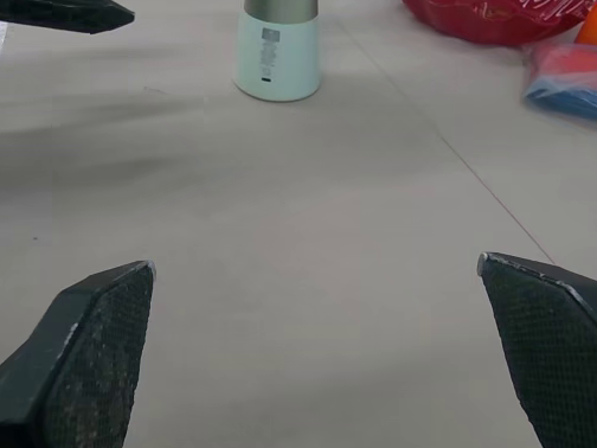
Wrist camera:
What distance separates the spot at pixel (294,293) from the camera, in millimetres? 269 millimetres
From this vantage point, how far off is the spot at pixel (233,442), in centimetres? 20.6 centimetres
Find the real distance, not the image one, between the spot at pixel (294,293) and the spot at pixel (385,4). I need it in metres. 0.489 metres
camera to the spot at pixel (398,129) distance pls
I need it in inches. 15.9 inches
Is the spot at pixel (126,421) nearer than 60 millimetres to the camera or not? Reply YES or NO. NO
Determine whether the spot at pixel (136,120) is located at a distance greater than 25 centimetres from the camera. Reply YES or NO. YES
